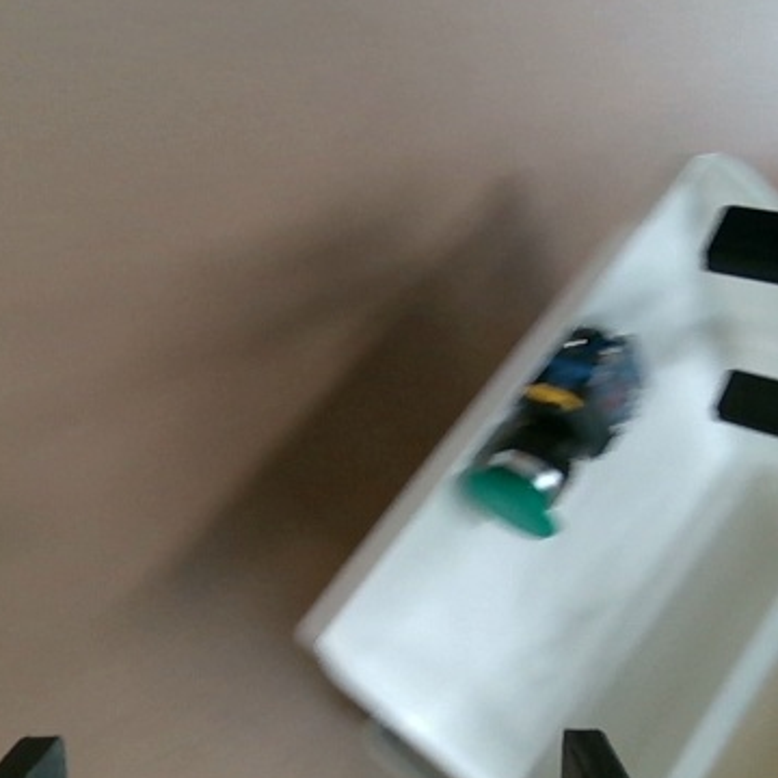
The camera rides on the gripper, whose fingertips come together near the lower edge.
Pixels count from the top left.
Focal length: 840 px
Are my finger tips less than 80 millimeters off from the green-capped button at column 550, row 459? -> no
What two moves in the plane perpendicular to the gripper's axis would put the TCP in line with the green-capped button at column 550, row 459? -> right 82 millimeters, up 37 millimeters
